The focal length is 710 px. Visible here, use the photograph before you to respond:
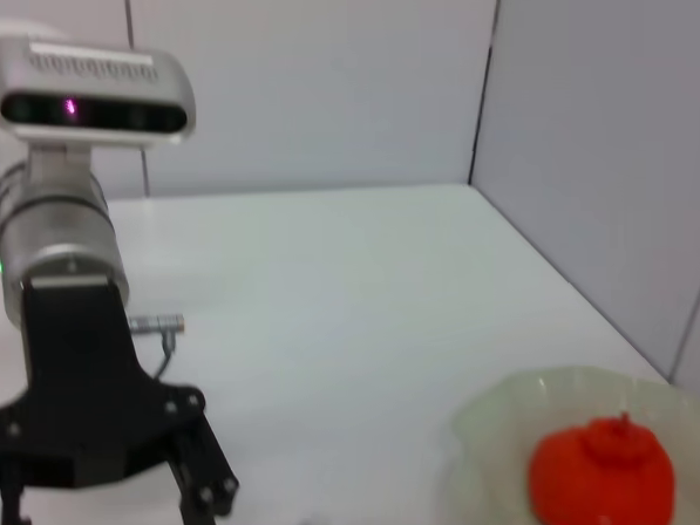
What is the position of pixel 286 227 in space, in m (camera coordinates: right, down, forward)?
(-0.070, -0.038, 0.783)

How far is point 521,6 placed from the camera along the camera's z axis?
769 mm

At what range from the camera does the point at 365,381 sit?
22.32 inches

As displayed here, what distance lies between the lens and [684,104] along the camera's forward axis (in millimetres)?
549

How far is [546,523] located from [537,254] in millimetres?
374

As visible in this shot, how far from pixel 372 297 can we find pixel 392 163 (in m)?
0.270

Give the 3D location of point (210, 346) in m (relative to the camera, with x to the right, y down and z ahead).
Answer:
(-0.116, 0.070, 0.593)

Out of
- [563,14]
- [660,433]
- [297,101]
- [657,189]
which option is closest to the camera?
[660,433]

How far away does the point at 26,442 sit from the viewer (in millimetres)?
289

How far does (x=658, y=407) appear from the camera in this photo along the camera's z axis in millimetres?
492

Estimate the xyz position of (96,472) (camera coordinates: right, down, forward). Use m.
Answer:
(-0.105, 0.088, 0.298)

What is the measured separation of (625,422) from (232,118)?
21.80 inches

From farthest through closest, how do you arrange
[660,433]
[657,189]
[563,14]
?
1. [563,14]
2. [657,189]
3. [660,433]

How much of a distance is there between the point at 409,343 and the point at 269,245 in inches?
8.28

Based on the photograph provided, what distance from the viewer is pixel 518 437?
0.479 meters

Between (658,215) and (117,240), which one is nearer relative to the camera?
(658,215)

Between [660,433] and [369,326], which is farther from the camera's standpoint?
[369,326]

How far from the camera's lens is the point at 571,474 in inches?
17.02

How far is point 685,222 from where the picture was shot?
558 mm

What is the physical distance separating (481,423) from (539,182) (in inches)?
14.82

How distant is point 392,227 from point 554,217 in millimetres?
175

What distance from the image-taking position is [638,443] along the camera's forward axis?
425 millimetres

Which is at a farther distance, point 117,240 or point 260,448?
point 117,240
